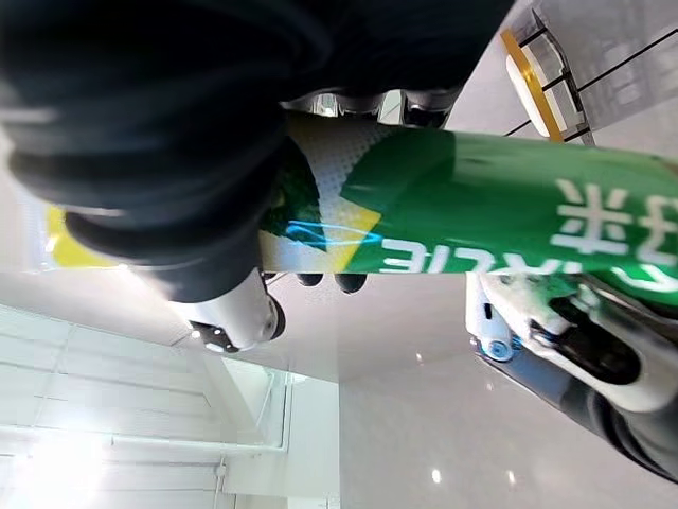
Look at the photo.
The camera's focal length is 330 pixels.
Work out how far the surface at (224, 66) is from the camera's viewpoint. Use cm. 5.4cm
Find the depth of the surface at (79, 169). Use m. 0.055m
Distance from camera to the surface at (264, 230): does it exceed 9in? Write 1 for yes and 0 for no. 0
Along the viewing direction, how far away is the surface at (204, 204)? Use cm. 6.5cm
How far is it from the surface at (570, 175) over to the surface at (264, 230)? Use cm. 10.0cm
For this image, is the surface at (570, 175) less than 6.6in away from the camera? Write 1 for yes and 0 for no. 1
